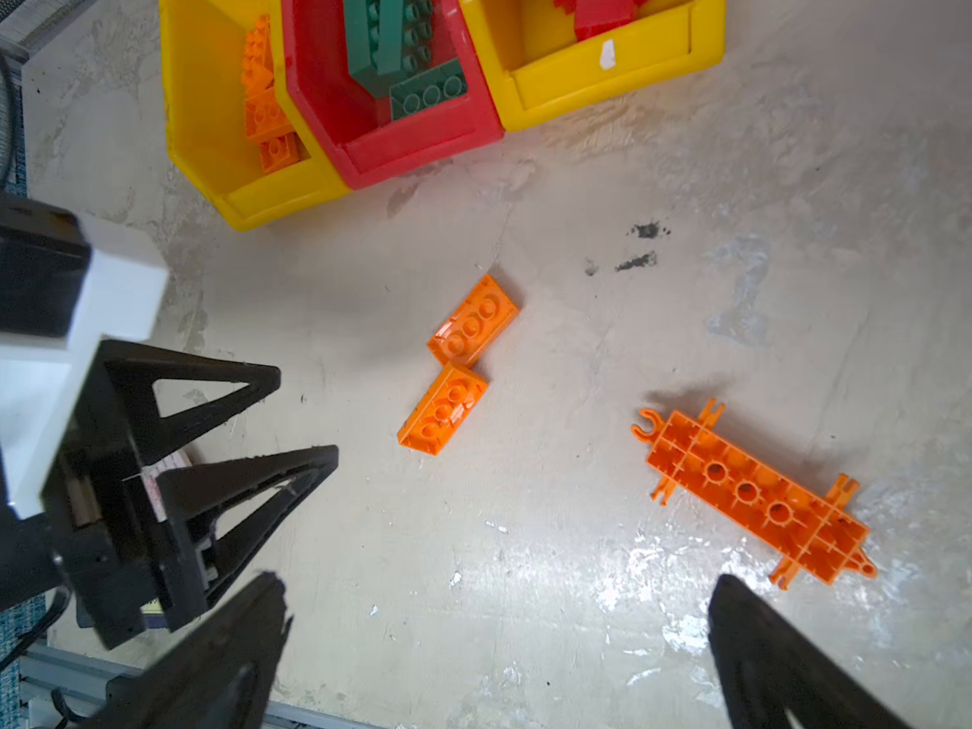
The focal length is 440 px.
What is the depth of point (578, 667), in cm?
27.2
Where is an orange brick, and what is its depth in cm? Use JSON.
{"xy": [459, 387], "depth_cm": 28.6}
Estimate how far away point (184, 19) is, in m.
0.330
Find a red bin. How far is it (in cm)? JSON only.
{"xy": [373, 146], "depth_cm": 28.6}
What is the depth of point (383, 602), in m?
0.332
